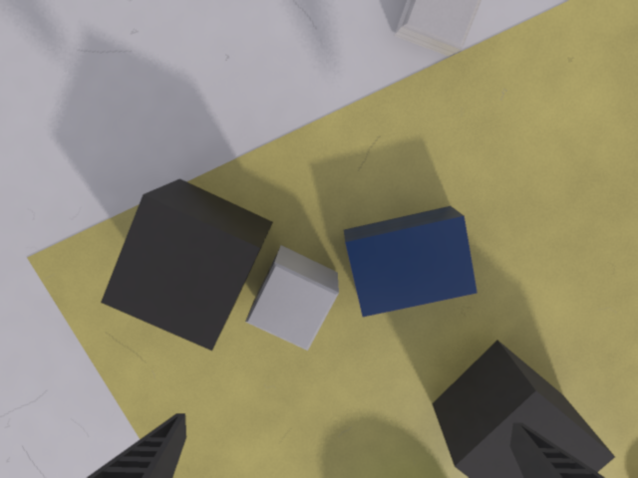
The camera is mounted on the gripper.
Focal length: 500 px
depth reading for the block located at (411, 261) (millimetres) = 198
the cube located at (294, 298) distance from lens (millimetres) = 196
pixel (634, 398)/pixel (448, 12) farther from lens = pixel (634, 398)
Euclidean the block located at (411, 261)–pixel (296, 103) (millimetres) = 80
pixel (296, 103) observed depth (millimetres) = 206
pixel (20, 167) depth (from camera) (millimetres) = 214
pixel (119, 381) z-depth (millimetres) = 238
